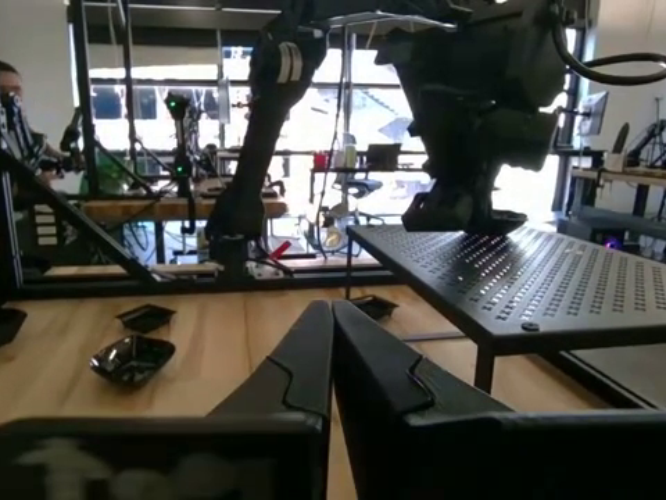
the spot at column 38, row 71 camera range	336.2 centimeters.
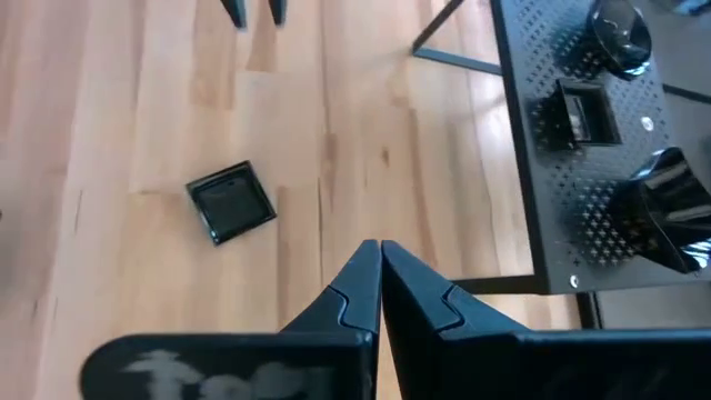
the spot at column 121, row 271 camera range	29.8 centimeters.
